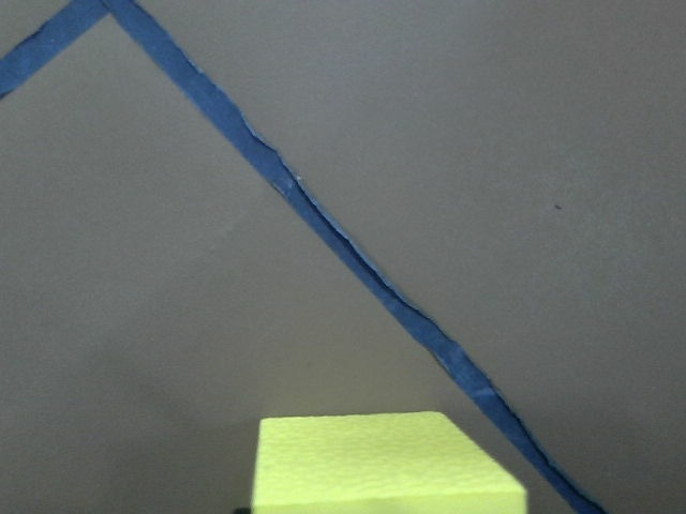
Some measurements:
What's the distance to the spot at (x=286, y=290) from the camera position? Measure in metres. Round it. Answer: 0.16 m
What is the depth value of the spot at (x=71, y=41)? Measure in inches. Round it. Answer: 6 in
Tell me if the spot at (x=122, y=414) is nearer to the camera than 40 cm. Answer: yes
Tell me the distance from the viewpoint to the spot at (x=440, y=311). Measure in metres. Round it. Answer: 0.17 m
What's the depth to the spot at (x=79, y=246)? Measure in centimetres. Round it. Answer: 15 cm
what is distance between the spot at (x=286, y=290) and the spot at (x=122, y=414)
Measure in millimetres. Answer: 63 mm
